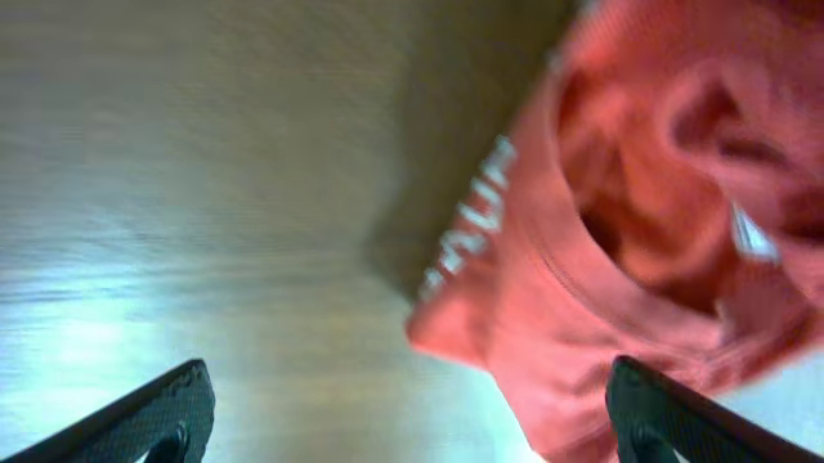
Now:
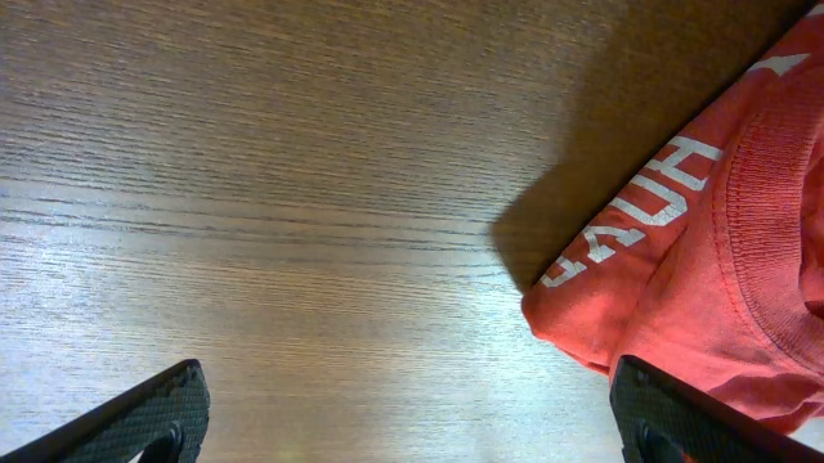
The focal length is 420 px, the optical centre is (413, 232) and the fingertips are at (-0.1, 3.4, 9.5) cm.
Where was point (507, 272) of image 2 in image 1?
[395, 291]
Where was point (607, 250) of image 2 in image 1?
[456, 258]
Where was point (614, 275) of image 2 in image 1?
[466, 282]
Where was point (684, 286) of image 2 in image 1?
[511, 282]
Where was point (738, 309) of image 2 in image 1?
[565, 297]
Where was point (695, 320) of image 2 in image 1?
[531, 313]
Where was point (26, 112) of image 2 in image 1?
out of view
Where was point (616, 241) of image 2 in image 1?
[463, 248]
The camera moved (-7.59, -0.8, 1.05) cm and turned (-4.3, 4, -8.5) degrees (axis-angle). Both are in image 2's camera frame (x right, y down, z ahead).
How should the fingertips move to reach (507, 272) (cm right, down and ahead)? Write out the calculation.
In image 1: (395, 291)
Lens distortion: small
With the camera's turn undone = (395, 291) rotated by (4.3, -4, 8.5) degrees = (360, 254)
Shift in x = 360 - 507 = -147 px
Pixels from centre = 360 - 413 = -53 px
Depth = (focal length * move right - pixels from centre * move ahead) / shift = (420 * (-7.59) - (-53) * 1.05) / (-147) = (-3187.8 - (-55.65)) / (-147) = -3132.15 / (-147) = 21.3 cm
Right of the camera = (x - centre x) * depth / focal length = (507 - 413) * 21.3 / 420 = 4.8 cm
Down from the camera = (y - centre y) * depth / focal length = (272 - 232) * 21.3 / 420 = 2.0 cm
From the fingertips = (right, down, depth) - fingertips = (4.8, 2.0, 21.3) - (-0.1, 3.4, 9.5) = (4.9, -1.4, 11.8) cm
Would closing now pinch that exact spot? no
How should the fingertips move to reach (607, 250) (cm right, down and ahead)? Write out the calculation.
In image 1: (456, 258)
Lens distortion: small
With the camera's turn undone = (456, 258) rotated by (4.3, -4, 8.5) degrees = (425, 230)
Shift in x = 425 - 607 = -182 px
Pixels from centre = 425 - 413 = 12 px
Depth = (focal length * move right - pixels from centre * move ahead) / shift = (420 * (-7.59) - 12 * 1.05) / (-182) = (-3187.8 - 12.6) / (-182) = -3200.4 / (-182) = 17.6 cm
Right of the camera = (x - centre x) * depth / focal length = (607 - 413) * 17.6 / 420 = 8.1 cm
Down from the camera = (y - centre y) * depth / focal length = (250 - 232) * 17.6 / 420 = 0.8 cm
From the fingertips = (right, down, depth) - fingertips = (8.1, 0.8, 17.6) - (-0.1, 3.4, 9.5) = (8.2, -2.6, 8.1) cm
Would closing now pinch that exact spot? no
